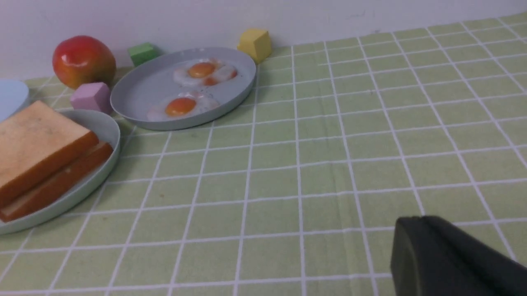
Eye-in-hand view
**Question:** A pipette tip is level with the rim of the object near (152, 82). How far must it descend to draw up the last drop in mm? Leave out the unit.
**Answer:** 16

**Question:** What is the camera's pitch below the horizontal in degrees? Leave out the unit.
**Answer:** 39

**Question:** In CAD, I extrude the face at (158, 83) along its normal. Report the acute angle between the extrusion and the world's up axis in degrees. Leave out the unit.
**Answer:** 2

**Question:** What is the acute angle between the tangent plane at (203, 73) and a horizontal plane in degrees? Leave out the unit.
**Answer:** 5

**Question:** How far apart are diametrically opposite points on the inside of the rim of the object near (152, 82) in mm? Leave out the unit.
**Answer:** 177

